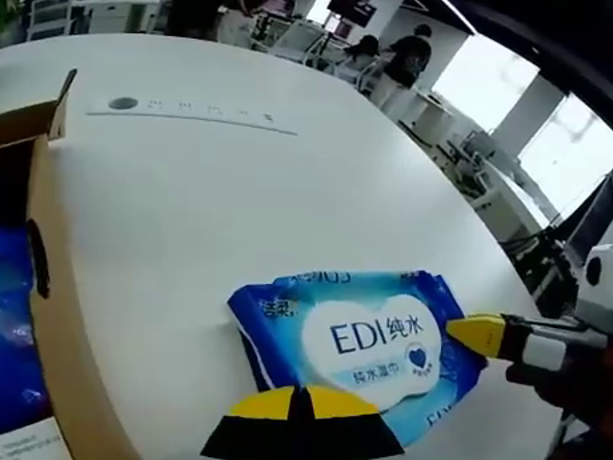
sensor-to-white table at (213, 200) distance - 0.235 metres
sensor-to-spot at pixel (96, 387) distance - 0.100 metres
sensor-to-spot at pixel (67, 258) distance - 0.139 metres
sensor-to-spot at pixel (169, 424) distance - 0.108 metres
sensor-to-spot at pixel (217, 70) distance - 0.500 metres
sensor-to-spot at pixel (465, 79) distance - 4.012 metres
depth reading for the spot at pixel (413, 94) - 3.407 metres
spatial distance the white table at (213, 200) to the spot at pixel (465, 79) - 5.549 metres
